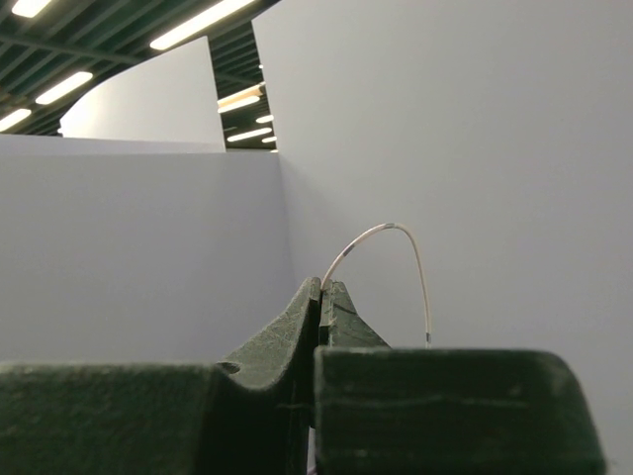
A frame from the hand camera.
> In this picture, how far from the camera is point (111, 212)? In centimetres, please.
82.0 cm
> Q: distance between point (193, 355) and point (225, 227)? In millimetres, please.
279 mm
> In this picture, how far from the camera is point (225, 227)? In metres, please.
0.964 m
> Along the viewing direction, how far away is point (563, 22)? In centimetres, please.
55.2 cm
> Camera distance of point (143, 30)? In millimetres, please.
2933 mm
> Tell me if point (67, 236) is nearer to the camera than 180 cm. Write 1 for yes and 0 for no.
1
